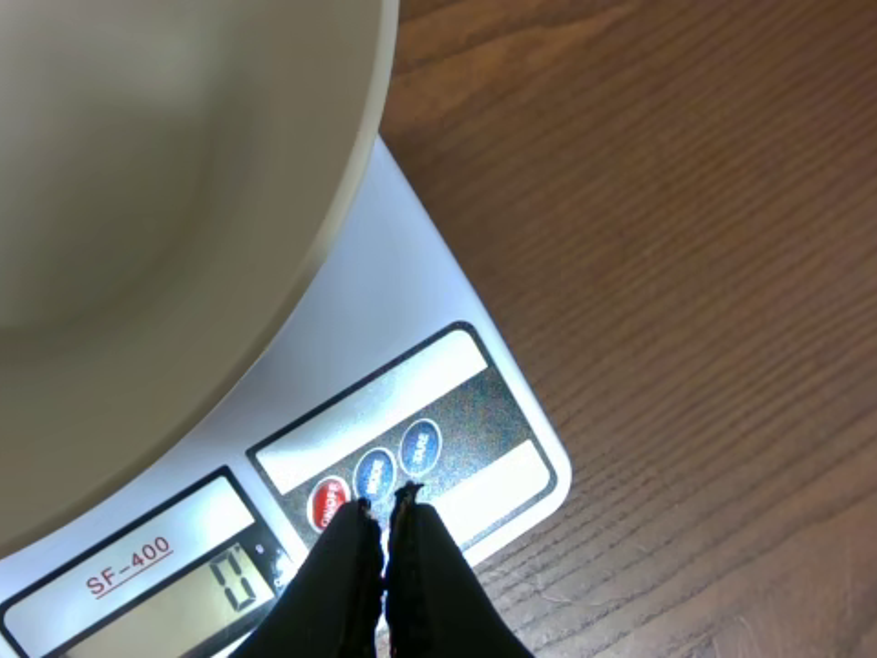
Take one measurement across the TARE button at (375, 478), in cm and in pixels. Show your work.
Real size ≈ 1.4 cm
Edge pixels: (375, 448), (375, 501)
Size in pixels = 501 − 448 = 53 px
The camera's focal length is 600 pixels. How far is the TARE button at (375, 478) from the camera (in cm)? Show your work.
Distance = focal length × real size ÷ size in pixels = 600 × 1.4 ÷ 53 = 15.8 cm
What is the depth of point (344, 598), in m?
0.06
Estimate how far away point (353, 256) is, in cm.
15.5
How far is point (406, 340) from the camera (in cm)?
15.7
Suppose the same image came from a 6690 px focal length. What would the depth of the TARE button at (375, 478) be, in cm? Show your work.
Distance = focal length × real size ÷ size in pixels = 6690 × 1.4 ÷ 53 = 176.7 cm
